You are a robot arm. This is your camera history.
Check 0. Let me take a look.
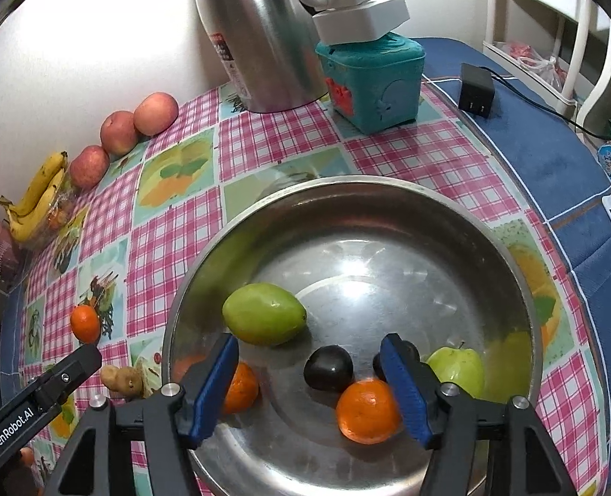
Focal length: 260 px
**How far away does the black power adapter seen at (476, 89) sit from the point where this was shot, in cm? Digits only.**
19.2

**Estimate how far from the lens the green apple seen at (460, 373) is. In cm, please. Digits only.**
10.1

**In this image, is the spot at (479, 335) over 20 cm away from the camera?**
no

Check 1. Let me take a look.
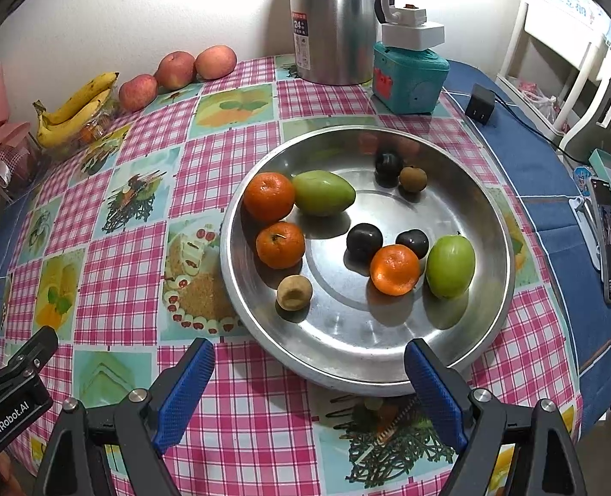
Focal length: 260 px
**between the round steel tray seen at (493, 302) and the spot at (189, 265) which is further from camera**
spot at (189, 265)

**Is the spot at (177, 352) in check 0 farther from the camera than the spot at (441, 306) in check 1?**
no

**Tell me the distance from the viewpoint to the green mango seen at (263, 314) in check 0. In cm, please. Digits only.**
13.9

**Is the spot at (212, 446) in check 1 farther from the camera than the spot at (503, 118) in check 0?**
no

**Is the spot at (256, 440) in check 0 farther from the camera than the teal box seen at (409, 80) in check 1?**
no

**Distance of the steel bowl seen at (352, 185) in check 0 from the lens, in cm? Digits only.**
16.9

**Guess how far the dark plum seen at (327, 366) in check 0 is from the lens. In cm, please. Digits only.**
13.0

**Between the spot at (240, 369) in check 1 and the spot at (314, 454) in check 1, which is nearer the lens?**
spot at (314, 454) in check 1

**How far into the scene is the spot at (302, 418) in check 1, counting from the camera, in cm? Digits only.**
15.0

